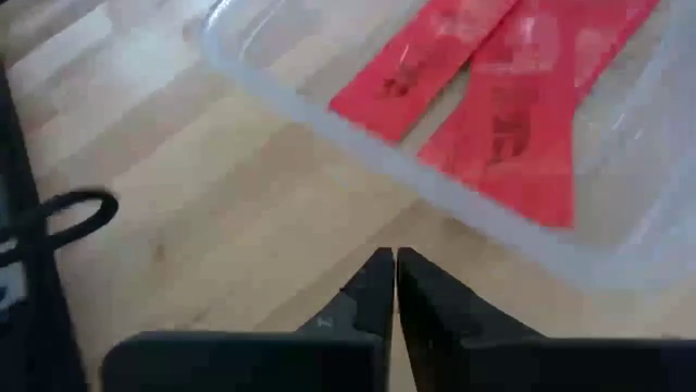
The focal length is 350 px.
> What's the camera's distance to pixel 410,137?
I'd estimate 0.186 m.
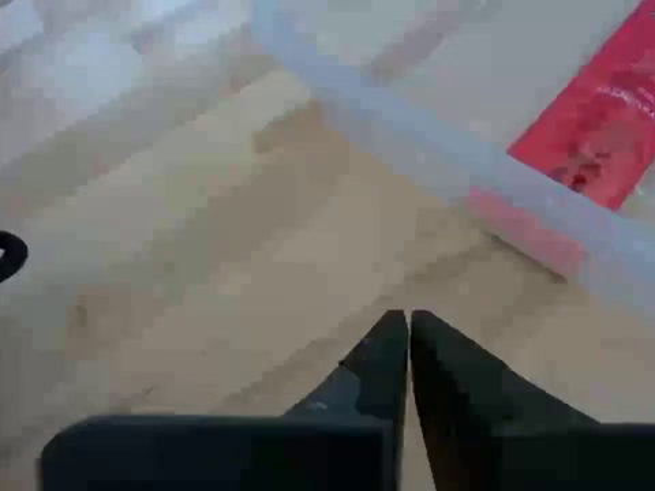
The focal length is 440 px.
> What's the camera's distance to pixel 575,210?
I'd estimate 0.169 m.
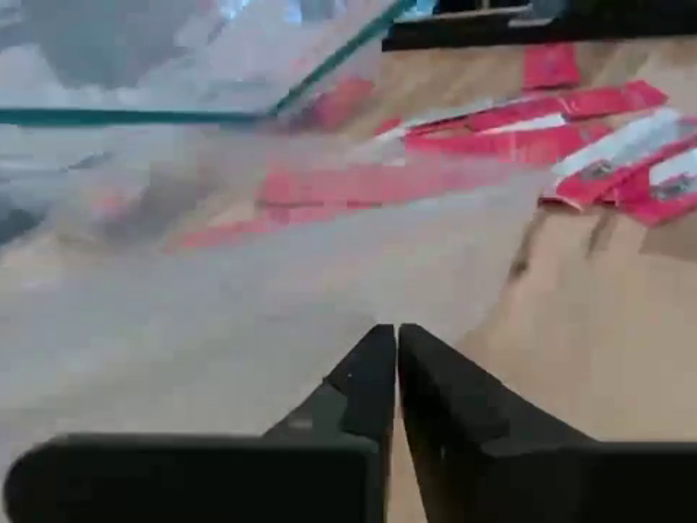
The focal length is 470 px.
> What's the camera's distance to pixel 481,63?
I'd estimate 0.560 m.
